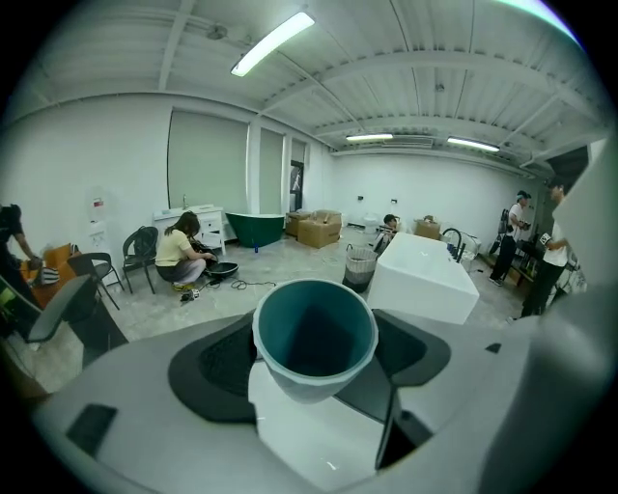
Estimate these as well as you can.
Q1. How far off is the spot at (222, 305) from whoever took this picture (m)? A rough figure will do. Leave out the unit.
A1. 1.2

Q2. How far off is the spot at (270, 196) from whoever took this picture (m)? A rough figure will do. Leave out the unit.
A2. 3.5

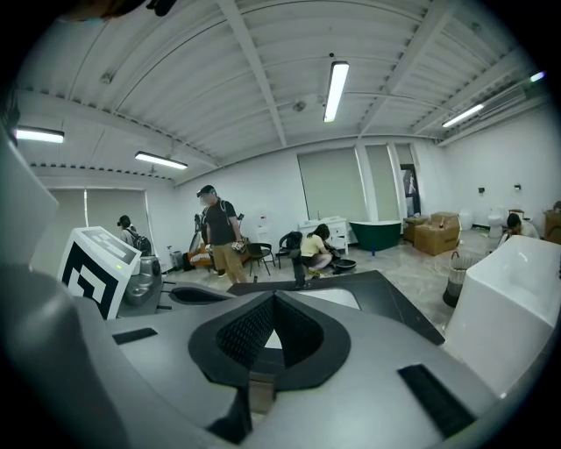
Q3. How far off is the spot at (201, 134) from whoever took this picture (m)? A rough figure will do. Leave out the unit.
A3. 2.1

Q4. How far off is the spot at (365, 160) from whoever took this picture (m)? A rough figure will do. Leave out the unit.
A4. 2.8

